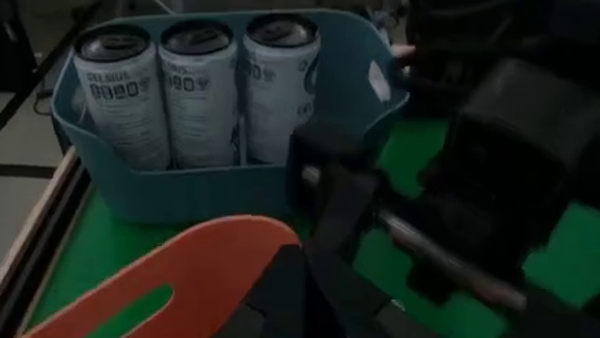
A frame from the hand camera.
Operator: Report the point-to-point distance between the spot at (151, 3) and the spot at (490, 94).
Options: 1.535 m | 0.452 m | 0.833 m | 2.827 m
Robot: 2.827 m
Operator: How far from the camera would you say the spot at (323, 124) is?
Options: 0.248 m | 0.509 m
Robot: 0.248 m
Operator: Which is nearer to the camera, would you say: the spot at (103, 121) or the spot at (151, 3)?
Options: the spot at (103, 121) | the spot at (151, 3)
Robot: the spot at (103, 121)
Operator: I want to know how far the spot at (170, 129) is from the camera.
Options: 0.346 m | 0.215 m | 0.555 m | 0.134 m
Robot: 0.346 m
Operator: Which object, the spot at (294, 154) or the spot at (567, 26), has more distance to the camera?
Options: the spot at (294, 154) | the spot at (567, 26)
Robot: the spot at (294, 154)
Operator: Using depth, how far is the spot at (294, 154) from the spot at (103, 121)?
Options: 0.101 m | 0.234 m | 0.154 m | 0.357 m
Robot: 0.154 m
Operator: How far is the spot at (490, 94) from where the picture was taken?
Options: 0.188 m | 0.062 m | 0.036 m | 0.108 m
Robot: 0.188 m
